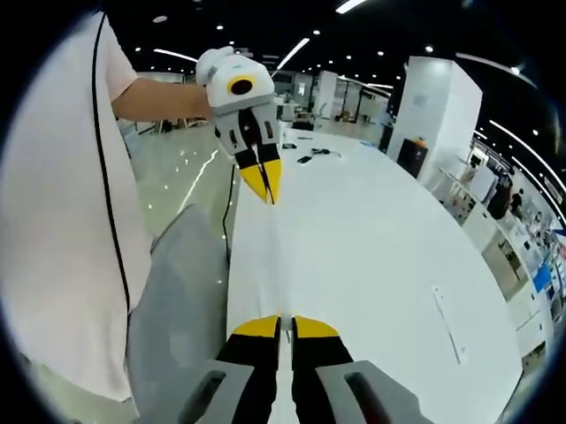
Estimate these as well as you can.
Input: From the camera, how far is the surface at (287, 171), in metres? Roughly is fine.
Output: Estimated at 0.83 metres.
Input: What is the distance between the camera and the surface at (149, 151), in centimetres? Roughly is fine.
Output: 313 centimetres or so.
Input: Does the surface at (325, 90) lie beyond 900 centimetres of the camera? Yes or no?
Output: no
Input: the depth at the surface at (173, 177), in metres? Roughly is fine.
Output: It's roughly 2.38 metres from the lens.
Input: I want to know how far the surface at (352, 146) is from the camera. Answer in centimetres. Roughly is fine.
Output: It's about 138 centimetres away.
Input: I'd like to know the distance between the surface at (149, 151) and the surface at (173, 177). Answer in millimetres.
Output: Roughly 1832 millimetres in a straight line.
